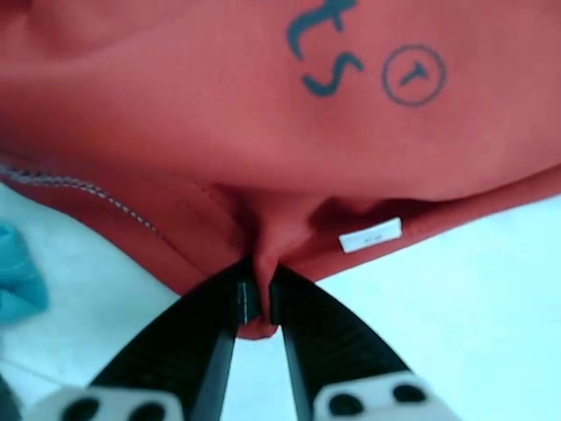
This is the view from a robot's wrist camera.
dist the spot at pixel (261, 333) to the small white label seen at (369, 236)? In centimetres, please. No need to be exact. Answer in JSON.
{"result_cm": 5}
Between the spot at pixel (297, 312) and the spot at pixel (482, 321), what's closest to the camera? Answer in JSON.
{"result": "spot at pixel (297, 312)"}
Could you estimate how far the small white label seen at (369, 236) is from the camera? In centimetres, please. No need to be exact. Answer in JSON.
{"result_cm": 12}
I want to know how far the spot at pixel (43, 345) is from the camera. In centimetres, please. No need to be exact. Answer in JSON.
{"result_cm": 13}
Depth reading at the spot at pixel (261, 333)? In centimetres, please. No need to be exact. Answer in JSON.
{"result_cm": 12}
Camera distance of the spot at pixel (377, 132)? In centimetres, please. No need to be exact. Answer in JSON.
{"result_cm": 11}
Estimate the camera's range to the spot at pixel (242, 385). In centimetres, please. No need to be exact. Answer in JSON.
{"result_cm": 14}
